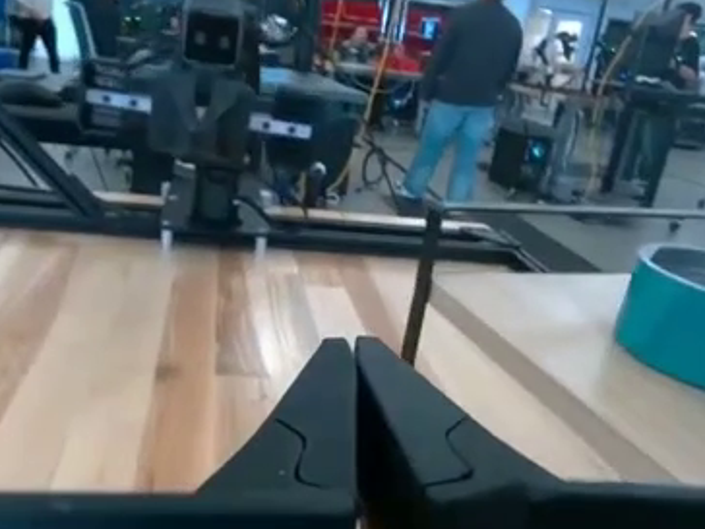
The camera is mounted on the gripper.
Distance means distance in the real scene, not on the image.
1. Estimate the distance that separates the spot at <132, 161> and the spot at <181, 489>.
35.3 in
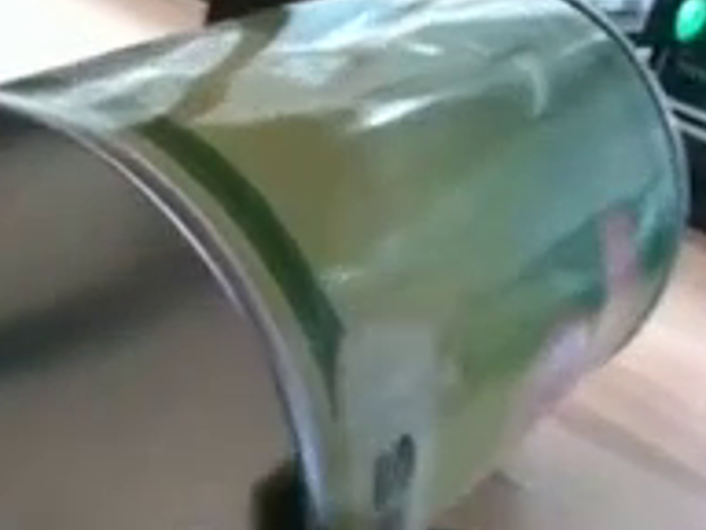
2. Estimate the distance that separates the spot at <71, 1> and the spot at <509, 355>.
10.6 in
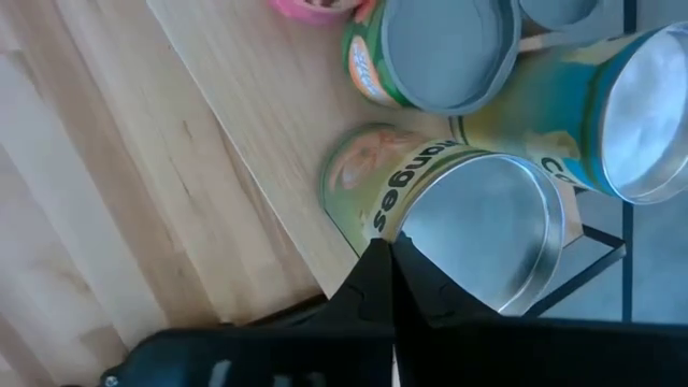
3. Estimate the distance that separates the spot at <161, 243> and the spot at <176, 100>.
5.2 in
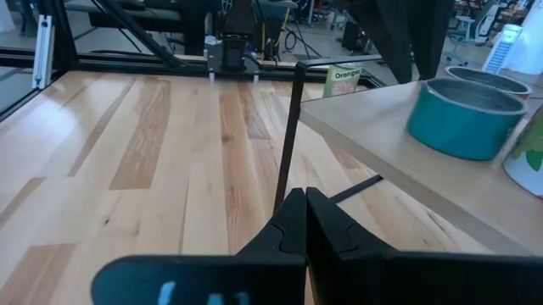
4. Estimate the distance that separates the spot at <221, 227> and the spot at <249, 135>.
7.9 in
